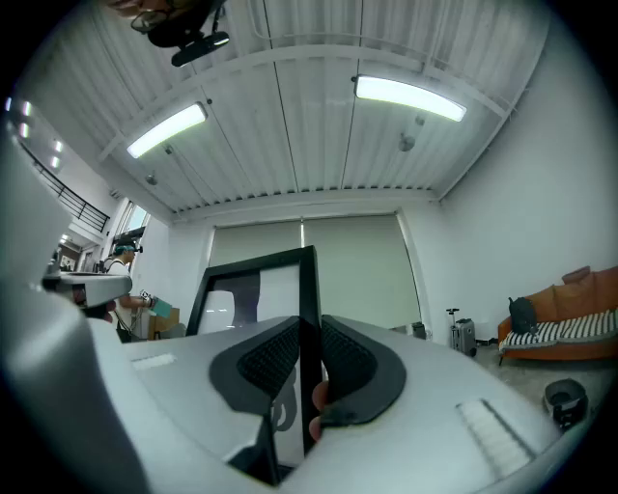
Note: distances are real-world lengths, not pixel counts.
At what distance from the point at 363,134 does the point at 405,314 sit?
2.476 meters

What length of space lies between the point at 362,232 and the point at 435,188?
175.0 cm

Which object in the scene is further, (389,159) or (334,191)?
(334,191)

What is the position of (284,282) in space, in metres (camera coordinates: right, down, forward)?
(-0.026, 0.037, 0.137)

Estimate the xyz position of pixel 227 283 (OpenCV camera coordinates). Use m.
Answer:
(-0.099, 0.046, 0.155)

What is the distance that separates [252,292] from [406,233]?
2.643 meters

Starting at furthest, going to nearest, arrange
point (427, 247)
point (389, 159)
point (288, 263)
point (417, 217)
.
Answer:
1. point (417, 217)
2. point (427, 247)
3. point (389, 159)
4. point (288, 263)

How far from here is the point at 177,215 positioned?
2455 millimetres

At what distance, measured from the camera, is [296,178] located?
81.59 inches

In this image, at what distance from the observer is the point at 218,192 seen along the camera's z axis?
7.134ft

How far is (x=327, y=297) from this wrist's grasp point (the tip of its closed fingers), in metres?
2.030

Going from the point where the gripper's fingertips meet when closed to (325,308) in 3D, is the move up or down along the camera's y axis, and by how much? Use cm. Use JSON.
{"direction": "down", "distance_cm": 84.7}

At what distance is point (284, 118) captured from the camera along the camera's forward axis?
4.025 ft

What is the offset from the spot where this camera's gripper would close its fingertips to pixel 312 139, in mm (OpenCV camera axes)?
(24, -1290, 1384)

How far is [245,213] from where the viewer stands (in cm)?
247.5

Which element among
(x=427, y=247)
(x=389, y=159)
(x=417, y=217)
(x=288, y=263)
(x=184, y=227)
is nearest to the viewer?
(x=288, y=263)

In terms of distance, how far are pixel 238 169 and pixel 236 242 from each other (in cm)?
125.9

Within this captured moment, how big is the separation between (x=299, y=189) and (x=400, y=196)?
1.735 metres

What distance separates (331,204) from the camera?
236.5cm

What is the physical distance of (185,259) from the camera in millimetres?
2161

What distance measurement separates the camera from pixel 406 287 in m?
1.944

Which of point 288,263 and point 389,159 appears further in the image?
point 389,159

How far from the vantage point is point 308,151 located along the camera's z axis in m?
1.655

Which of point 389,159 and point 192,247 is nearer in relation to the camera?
point 389,159

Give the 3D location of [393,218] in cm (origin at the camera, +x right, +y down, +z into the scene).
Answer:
(148.5, -46.7, 239.0)

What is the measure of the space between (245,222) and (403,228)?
2.791 m

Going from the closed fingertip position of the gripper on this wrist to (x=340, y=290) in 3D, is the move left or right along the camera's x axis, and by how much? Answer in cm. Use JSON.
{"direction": "right", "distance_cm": 43.0}
